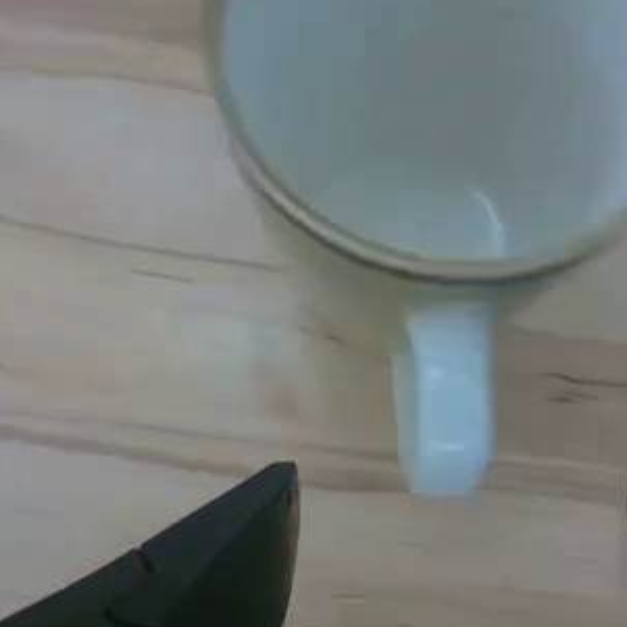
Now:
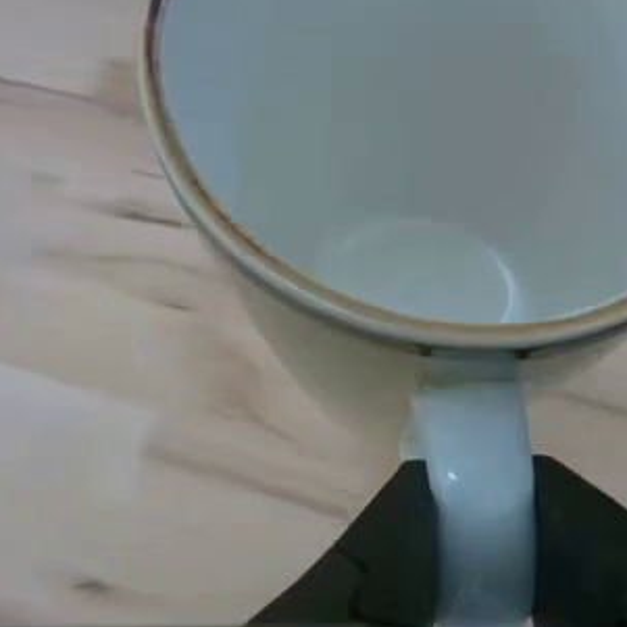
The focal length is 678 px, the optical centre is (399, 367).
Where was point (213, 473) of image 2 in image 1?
out of view
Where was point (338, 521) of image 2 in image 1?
[79, 456]
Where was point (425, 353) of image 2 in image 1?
moved
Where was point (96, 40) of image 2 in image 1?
out of view
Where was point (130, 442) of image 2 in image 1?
out of view
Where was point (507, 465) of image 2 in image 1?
moved
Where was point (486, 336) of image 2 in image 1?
moved
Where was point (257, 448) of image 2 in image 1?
out of view
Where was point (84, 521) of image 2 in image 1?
out of view
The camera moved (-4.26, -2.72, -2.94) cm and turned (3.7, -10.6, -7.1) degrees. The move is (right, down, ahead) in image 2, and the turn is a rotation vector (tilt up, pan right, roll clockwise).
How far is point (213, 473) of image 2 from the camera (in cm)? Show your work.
Same point in image 1: out of view, so can't triangulate
Depth by eye ≈ 27.3 cm
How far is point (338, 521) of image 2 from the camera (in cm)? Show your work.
Same point in image 1: (79, 456)
Lens distortion: small
With the camera's turn undone = (79, 456) rotated by (-3.7, 10.6, 7.1) degrees = (209, 463)
Shift in x = 209 − 338 = -129 px
Pixels from centre = 209 − 399 = -190 px
Depth = (focal length × move right − pixels from centre × move ahead) ÷ shift = (678 × (-4.26) − (-190) × (-2.94)) ÷ (-129) = (-2888.28 − 558.6) ÷ (-129) = -3446.88 ÷ (-129) = 26.7 cm
